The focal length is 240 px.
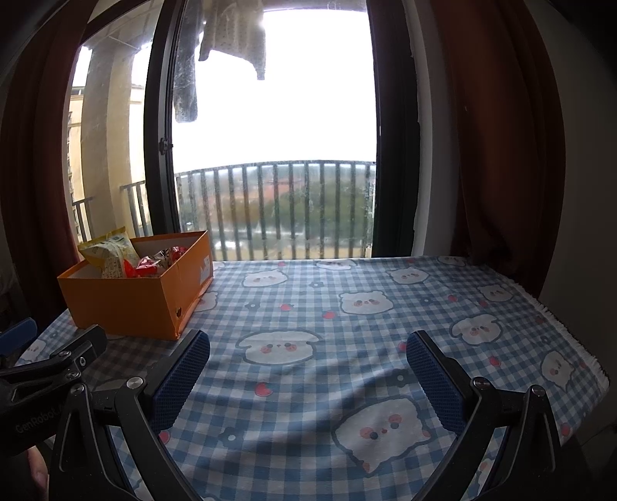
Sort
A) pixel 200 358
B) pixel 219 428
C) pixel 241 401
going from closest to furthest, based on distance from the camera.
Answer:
pixel 200 358 → pixel 219 428 → pixel 241 401

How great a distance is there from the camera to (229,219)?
0.799m

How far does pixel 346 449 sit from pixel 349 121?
2.663 ft

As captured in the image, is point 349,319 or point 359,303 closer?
point 349,319

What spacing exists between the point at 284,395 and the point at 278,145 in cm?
70.5

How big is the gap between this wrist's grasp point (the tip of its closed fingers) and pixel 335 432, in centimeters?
16.0

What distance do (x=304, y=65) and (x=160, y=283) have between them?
75.6 cm

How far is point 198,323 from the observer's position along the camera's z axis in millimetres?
377

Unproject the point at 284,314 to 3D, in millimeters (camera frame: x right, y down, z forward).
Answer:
(-40, 87, 407)

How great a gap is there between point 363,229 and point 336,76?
1.798 feet

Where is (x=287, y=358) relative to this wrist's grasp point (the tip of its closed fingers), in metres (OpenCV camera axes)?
(-0.029, 0.094, 0.181)

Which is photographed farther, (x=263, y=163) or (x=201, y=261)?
(x=263, y=163)

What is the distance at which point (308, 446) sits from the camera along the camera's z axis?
0.613 feet

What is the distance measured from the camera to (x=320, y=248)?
2.780ft

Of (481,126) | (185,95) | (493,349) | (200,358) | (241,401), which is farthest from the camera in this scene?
(185,95)

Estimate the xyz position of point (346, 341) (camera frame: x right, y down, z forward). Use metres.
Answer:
(0.060, 0.116, 0.339)

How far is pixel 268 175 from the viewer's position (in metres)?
0.740

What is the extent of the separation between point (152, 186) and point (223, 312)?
571 mm

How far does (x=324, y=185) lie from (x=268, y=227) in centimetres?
24.0

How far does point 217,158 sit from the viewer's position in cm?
70.7

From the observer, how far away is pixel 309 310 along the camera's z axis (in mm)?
417

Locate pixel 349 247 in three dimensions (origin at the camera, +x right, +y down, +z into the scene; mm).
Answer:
(155, -61, 845)

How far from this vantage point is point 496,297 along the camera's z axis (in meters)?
0.411

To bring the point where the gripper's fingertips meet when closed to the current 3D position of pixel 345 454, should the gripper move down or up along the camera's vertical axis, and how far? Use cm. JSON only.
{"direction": "down", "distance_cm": 15.1}

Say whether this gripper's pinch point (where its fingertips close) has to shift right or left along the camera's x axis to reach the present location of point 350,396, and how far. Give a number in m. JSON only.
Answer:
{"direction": "right", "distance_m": 0.050}

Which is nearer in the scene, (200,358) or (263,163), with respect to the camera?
(200,358)

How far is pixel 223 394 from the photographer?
0.247m
